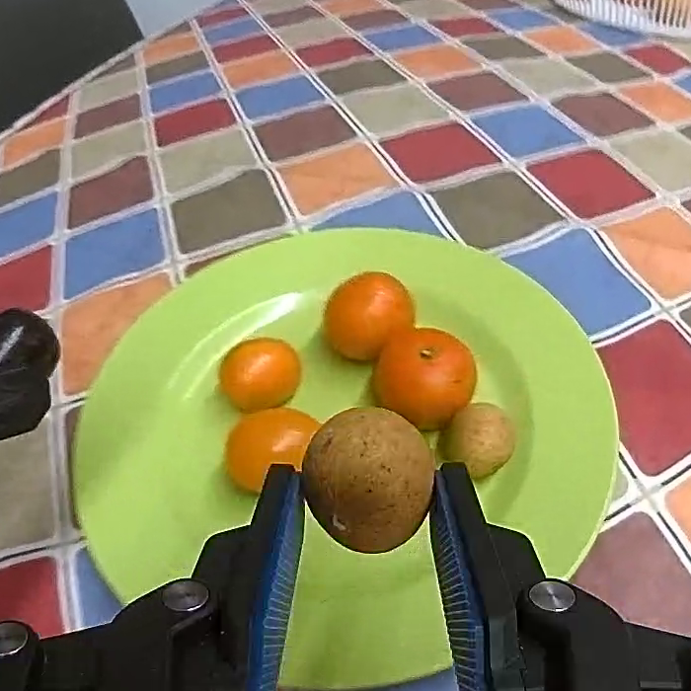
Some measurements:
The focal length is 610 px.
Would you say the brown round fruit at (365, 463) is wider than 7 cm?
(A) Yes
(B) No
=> B
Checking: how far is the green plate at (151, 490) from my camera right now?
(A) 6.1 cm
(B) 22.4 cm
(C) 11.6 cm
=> B
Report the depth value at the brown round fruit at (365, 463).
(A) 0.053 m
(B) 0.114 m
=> B
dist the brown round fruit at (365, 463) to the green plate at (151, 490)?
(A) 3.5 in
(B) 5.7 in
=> B
